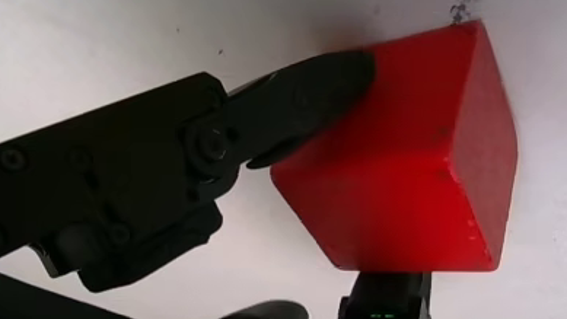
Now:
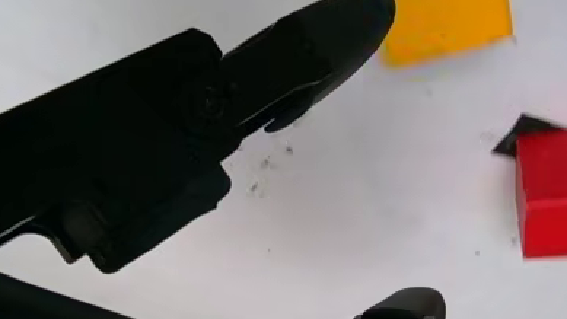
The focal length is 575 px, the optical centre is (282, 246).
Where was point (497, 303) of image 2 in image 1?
out of view
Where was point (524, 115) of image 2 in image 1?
out of view
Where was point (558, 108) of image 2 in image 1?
out of view
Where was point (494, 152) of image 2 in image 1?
out of view
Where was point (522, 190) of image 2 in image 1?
out of view
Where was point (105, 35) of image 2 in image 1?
out of view
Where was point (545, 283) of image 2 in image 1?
out of view
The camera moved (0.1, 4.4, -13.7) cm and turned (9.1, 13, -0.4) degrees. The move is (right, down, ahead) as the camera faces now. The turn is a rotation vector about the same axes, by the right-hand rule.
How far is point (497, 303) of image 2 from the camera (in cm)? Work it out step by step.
Same point in image 1: out of view, so can't triangulate
Depth by eye ≈ 41.7 cm
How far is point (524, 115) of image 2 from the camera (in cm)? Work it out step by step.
Same point in image 1: out of view, so can't triangulate
Depth by eye ≈ 28.3 cm
